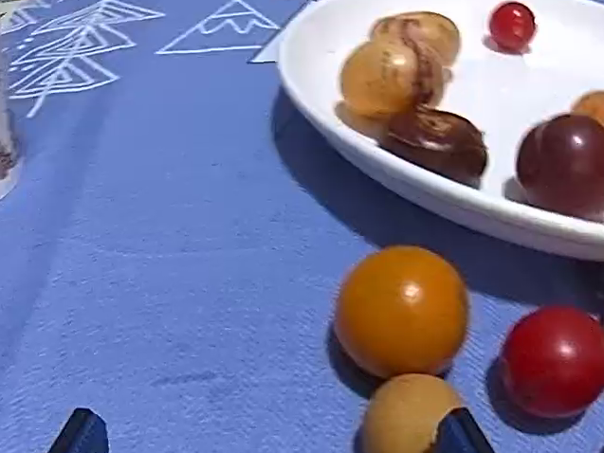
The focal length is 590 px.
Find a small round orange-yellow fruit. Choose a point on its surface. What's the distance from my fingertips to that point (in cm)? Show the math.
Where the fingertips would meet: pixel (268, 425), depth ~ 13.1 cm
Small round orange-yellow fruit: pixel (402, 304), depth ~ 14.7 cm
Ahead = object depth - fingertip depth = 14.7 - 13.1 = 1.6 cm
Right of the fingertips ~ 3.4 cm
Down from the fingertips ~ -2.7 cm
Total distance = sqrt(ahead**2 + right**2 + down**2) = sqrt(1.6**2 + 3.4**2 + (-2.7)**2) = 4.6 cm
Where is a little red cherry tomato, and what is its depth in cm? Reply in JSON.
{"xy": [555, 356], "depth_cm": 13.8}
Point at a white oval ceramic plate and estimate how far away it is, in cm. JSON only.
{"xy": [587, 44], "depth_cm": 30.3}
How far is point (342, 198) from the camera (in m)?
0.226
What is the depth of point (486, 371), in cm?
16.5
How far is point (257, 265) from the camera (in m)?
0.203
